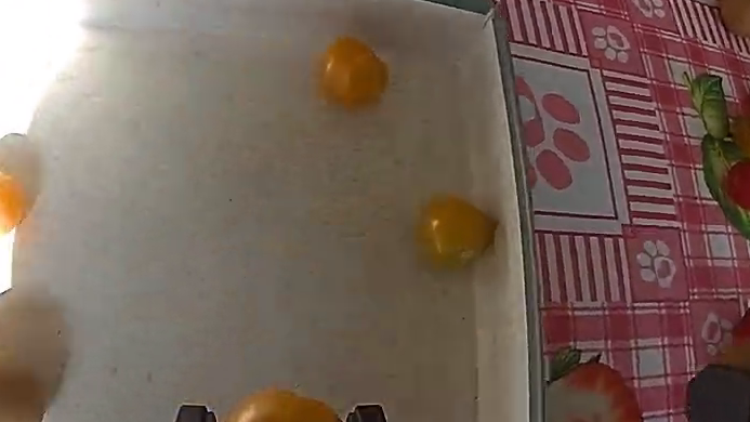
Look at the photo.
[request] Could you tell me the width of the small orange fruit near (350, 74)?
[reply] About 2.2 centimeters, judging by the image.
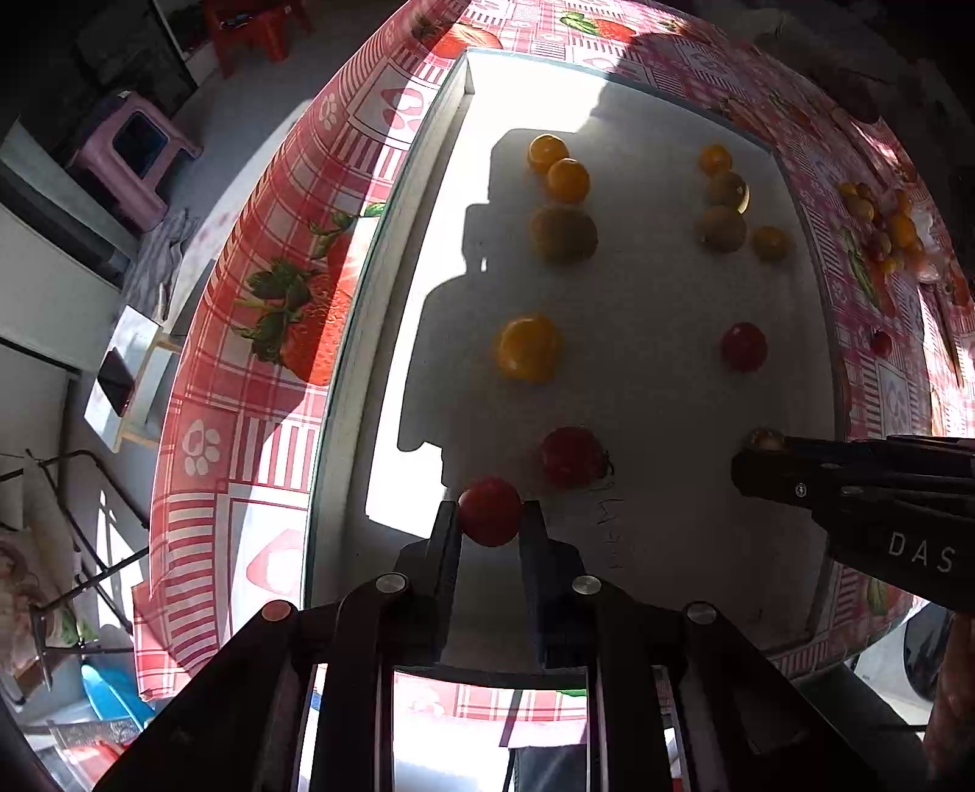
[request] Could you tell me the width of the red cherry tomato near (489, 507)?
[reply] About 1.9 centimeters, judging by the image.
